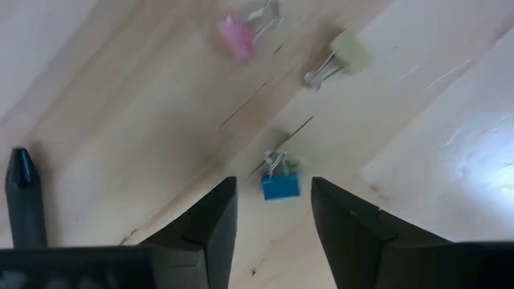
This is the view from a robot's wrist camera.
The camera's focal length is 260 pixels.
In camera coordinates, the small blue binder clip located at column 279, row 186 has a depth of 11.0 centimetres.
